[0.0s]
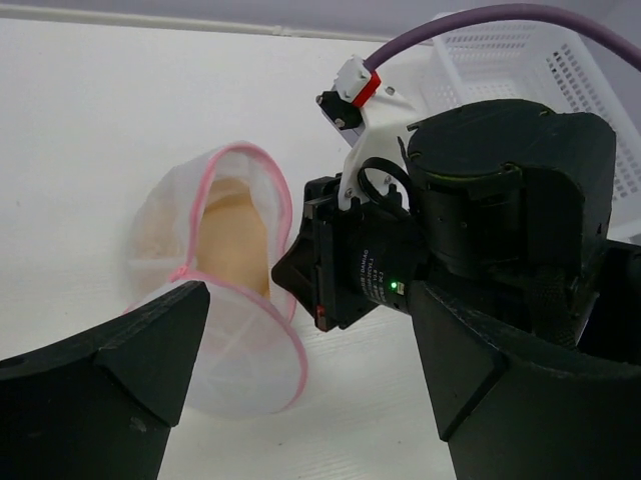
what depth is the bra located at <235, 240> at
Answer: about 0.375 meters
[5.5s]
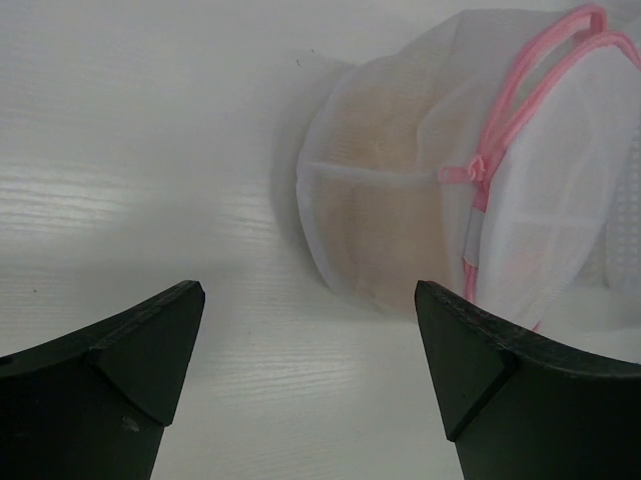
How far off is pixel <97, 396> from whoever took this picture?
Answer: about 0.082 meters
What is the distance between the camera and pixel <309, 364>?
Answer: about 0.272 meters
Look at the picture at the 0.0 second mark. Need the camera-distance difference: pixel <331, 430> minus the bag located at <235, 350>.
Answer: about 0.082 meters
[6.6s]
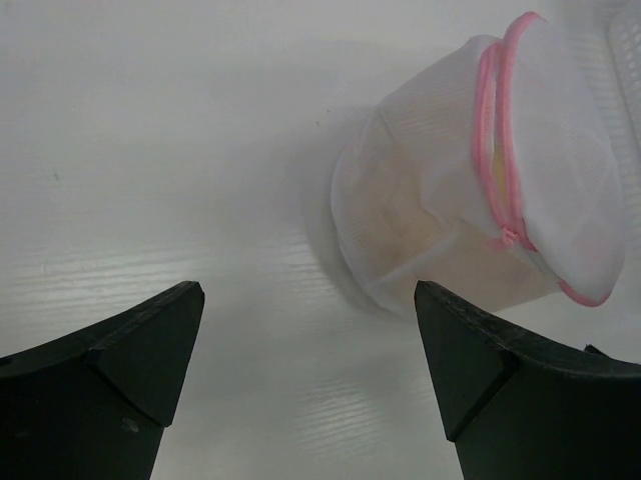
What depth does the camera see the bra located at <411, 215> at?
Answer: about 0.239 meters
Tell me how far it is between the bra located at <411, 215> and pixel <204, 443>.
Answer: about 0.197 meters
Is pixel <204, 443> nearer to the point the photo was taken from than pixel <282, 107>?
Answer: yep
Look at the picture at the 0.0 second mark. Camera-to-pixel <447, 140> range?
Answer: about 0.154 meters
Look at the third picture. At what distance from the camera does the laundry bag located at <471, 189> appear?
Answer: about 0.191 meters
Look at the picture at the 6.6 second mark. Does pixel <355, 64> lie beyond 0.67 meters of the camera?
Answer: nope
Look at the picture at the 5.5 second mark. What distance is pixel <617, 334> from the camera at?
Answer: about 0.433 meters
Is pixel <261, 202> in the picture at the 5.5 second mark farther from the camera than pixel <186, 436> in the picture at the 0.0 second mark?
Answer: nope
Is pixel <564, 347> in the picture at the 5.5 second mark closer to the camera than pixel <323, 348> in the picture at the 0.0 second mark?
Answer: yep
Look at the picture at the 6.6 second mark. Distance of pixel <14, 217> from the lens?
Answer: about 0.236 meters
